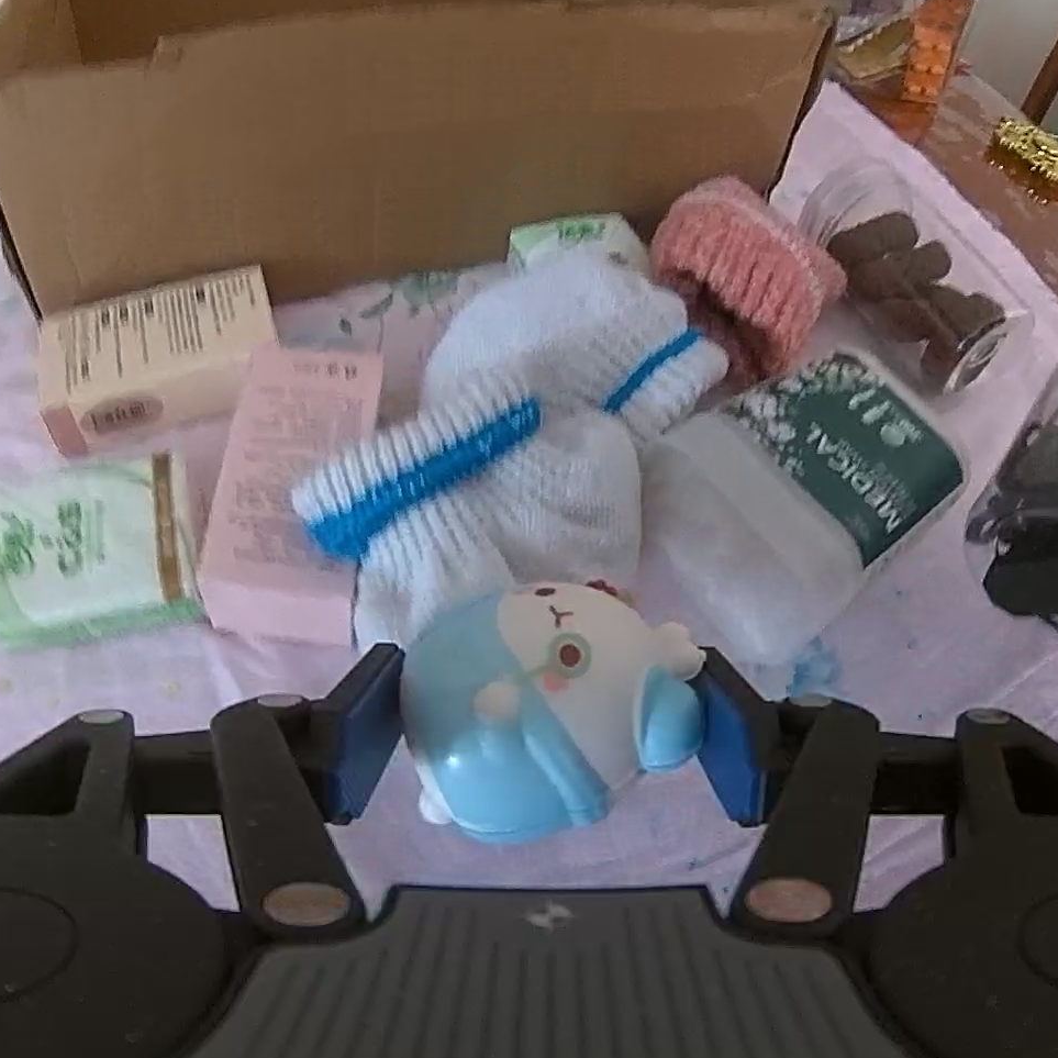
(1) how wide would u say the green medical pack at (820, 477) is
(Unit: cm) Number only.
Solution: 6.0
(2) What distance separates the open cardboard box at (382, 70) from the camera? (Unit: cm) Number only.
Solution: 21.3
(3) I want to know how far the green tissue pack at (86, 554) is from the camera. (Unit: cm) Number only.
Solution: 18.8
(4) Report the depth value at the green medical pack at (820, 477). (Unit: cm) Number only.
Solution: 20.1
